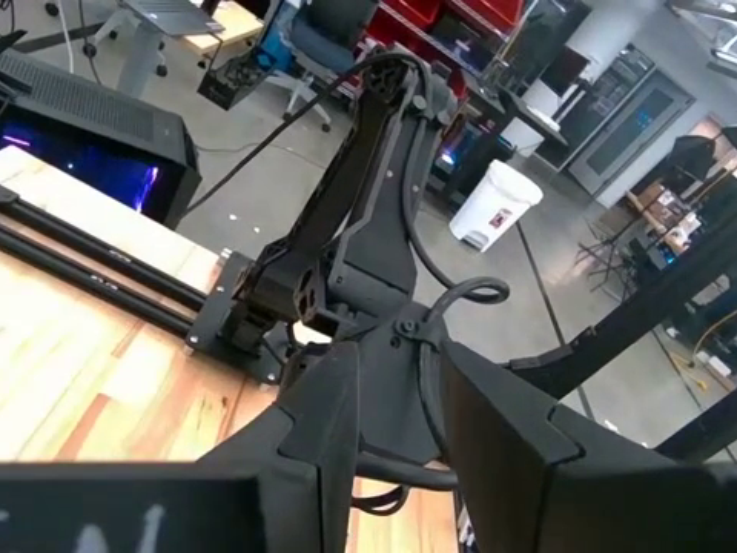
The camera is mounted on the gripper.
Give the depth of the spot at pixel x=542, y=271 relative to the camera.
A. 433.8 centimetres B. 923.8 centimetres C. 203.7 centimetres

A. 433.8 centimetres

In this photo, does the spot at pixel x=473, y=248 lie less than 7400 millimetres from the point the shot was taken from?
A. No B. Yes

B. Yes

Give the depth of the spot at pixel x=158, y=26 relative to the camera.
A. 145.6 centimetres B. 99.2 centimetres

A. 145.6 centimetres

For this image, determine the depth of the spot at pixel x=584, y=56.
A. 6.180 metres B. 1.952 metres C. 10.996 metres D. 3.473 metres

D. 3.473 metres

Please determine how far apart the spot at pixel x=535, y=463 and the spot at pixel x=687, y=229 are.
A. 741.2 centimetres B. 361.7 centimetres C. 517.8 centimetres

C. 517.8 centimetres

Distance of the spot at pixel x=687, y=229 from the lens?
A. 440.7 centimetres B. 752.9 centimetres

A. 440.7 centimetres

